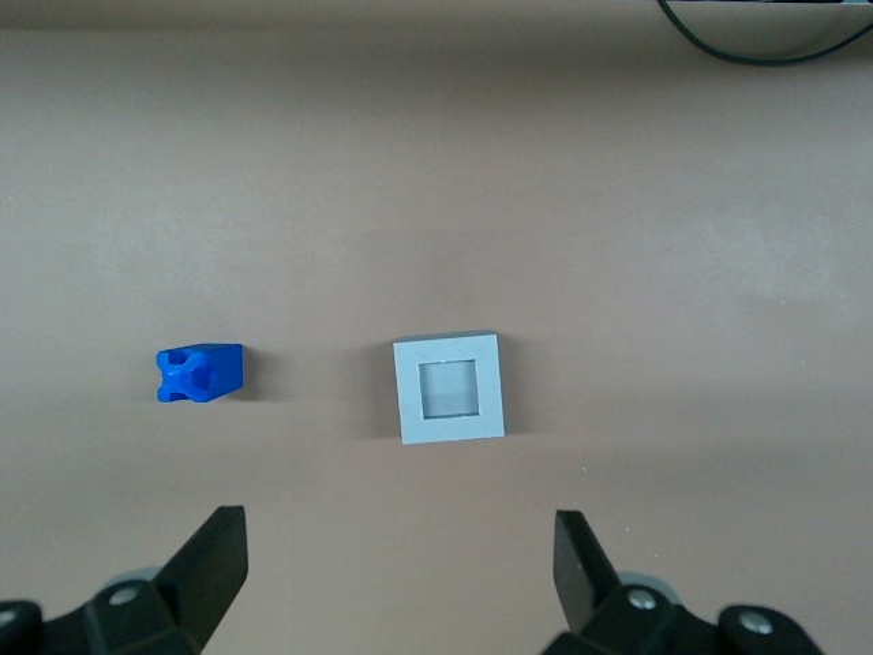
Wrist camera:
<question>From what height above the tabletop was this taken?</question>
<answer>54 centimetres</answer>
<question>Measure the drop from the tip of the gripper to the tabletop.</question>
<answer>38 centimetres</answer>
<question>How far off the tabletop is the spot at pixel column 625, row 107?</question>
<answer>0 centimetres</answer>
